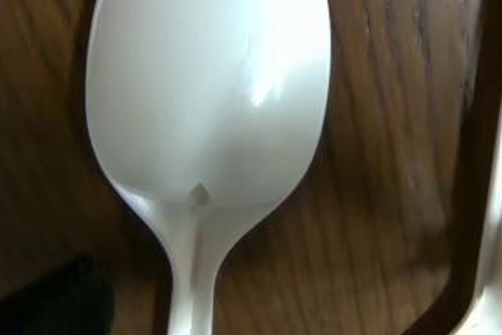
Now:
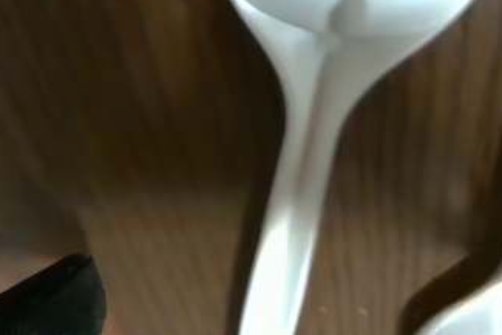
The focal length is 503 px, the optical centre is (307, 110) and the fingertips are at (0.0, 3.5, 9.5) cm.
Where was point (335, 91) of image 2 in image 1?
[211, 248]
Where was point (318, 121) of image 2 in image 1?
[199, 270]
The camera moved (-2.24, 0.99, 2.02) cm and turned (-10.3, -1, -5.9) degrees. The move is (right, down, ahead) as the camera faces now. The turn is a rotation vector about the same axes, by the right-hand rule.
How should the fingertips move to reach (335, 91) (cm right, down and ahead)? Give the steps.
In image 1: (211, 248)
Lens distortion: small
With the camera's turn undone = (211, 248) rotated by (10.3, 1, 5.9) degrees = (214, 145)
Shift in x = 214 - 335 = -121 px
Pixels from centre = 214 - 307 = -93 px
Depth = (focal length × move right - pixels from centre × move ahead) / shift = (503 × (-2.24) - (-93) × 2.02) / (-121) = (-1126.72 - (-187.86)) / (-121) = -938.86 / (-121) = 7.8 cm
Right of the camera = (x - centre x) × depth / focal length = (335 - 307) × 7.8 / 503 = 0.4 cm
Down from the camera = (y - centre y) × depth / focal length = (91 - 110) × 7.8 / 503 = -0.3 cm
From the fingertips = (right, down, depth) - fingertips = (0.4, -0.3, 7.8) - (0.0, 3.5, 9.5) = (0.4, -3.8, -1.7) cm
Would the fingertips close on that exact spot? no
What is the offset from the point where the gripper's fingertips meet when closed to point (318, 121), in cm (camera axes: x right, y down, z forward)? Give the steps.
In image 1: (199, 270)
Lens distortion: small
With the camera's turn undone = (199, 270) rotated by (10.3, 1, 5.9) degrees = (201, 164)
Shift in x = 201 - 318 = -117 px
Pixels from centre = 201 - 307 = -106 px
Depth = (focal length × move right - pixels from centre × move ahead) / shift = (503 × (-2.24) - (-106) × 2.02) / (-117) = (-1126.72 - (-214.12)) / (-117) = -912.6 / (-117) = 7.8 cm
Right of the camera = (x - centre x) × depth / focal length = (318 - 307) × 7.8 / 503 = 0.2 cm
Down from the camera = (y - centre y) × depth / focal length = (121 - 110) × 7.8 / 503 = 0.2 cm
From the fingertips = (right, down, depth) - fingertips = (0.2, 0.2, 7.8) - (0.0, 3.5, 9.5) = (0.2, -3.3, -1.7) cm
Would the fingertips close on that exact spot? no
